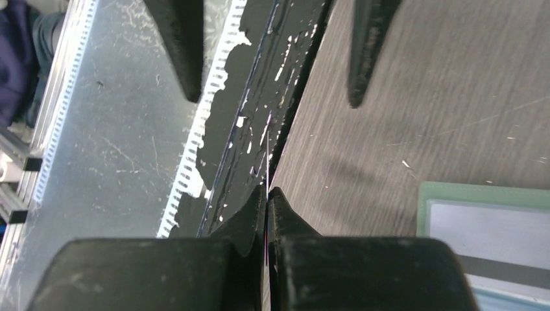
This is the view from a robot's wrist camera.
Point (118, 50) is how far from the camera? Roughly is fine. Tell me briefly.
Depth: 464 mm.

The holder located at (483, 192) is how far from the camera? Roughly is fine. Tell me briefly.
Depth: 201 mm.

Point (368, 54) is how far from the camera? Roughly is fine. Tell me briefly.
Depth: 111 mm.

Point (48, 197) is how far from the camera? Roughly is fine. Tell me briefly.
Depth: 534 mm.

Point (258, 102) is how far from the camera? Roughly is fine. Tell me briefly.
Depth: 315 mm.

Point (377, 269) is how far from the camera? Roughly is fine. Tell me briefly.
Depth: 32 mm.

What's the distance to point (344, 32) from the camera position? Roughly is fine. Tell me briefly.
Estimated at 273 mm.

